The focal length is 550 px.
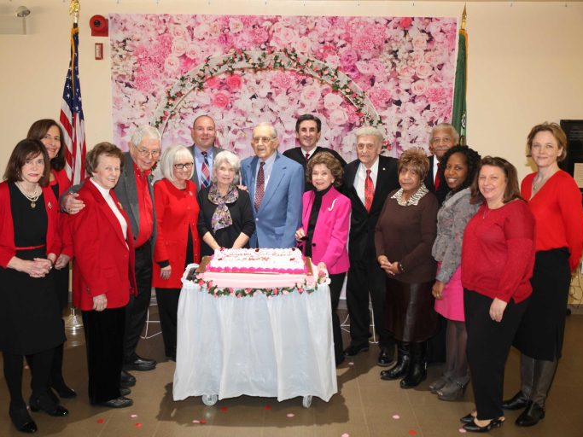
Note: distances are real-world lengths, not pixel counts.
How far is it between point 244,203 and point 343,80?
6.99ft

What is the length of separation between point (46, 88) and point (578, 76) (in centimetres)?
559

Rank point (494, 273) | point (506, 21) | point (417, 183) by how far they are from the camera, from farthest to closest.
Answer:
point (506, 21)
point (417, 183)
point (494, 273)

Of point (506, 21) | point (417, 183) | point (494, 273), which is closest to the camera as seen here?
point (494, 273)

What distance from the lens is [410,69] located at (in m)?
5.70

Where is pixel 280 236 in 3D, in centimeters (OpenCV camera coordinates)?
(-9, 15, 436)

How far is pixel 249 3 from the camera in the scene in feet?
18.6

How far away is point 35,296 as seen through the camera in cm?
317

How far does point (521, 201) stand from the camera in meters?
3.14

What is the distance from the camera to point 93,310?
3.36 metres

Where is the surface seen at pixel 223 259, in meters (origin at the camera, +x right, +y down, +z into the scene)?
(-0.45, 0.28, 3.65)

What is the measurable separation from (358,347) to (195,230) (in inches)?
67.4

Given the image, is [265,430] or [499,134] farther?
[499,134]

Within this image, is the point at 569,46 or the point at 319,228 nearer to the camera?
the point at 319,228

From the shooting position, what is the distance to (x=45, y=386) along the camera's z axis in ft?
11.3

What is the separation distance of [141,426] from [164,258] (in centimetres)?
121

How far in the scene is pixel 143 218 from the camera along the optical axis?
12.6ft

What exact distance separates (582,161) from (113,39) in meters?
5.03

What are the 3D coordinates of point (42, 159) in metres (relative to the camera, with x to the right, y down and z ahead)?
(-1.44, -0.34, 3.16)

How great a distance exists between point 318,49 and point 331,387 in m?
3.51

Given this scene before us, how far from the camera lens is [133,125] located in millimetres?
5784

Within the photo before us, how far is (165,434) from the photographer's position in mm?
3282

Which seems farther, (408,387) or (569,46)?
(569,46)
